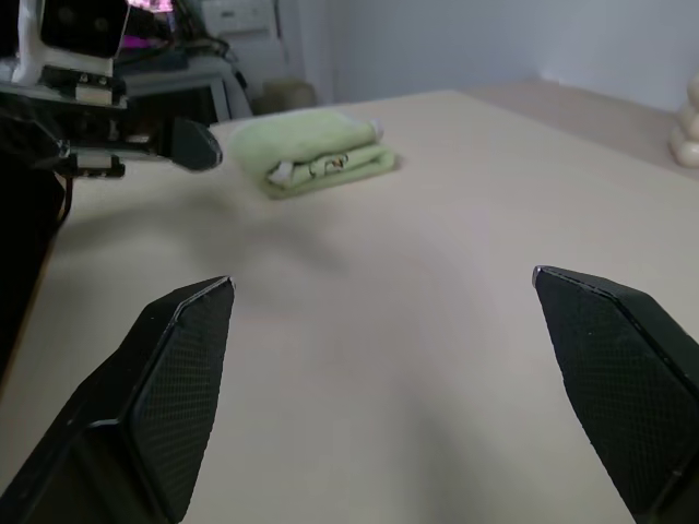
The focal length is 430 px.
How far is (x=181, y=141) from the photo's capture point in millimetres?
248

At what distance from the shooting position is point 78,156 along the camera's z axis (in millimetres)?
240

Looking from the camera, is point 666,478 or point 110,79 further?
point 110,79

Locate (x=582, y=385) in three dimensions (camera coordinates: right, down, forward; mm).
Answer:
(45, 24, 81)

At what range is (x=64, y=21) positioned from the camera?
22.4 cm

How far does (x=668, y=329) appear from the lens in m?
0.066

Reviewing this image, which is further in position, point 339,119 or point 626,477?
point 339,119

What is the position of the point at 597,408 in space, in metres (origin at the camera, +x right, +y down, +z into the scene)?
(0.045, 0.026, 0.076)

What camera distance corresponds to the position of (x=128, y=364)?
6.2 centimetres

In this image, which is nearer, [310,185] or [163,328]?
[163,328]

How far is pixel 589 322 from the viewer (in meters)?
0.080

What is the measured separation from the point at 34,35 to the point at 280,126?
27.0 centimetres

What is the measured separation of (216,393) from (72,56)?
0.785 feet

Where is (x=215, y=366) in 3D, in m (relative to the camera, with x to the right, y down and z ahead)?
(-0.026, 0.021, 0.085)

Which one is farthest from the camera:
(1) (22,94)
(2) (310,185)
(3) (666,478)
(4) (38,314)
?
(2) (310,185)

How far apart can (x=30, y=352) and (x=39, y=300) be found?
57 mm

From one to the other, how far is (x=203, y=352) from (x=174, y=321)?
0.46 inches

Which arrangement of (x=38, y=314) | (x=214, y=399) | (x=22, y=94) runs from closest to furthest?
(x=214, y=399) → (x=22, y=94) → (x=38, y=314)

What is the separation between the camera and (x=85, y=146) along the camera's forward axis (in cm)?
23.9

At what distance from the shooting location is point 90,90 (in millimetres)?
234

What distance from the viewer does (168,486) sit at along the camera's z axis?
64mm

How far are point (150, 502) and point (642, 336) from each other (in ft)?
0.254
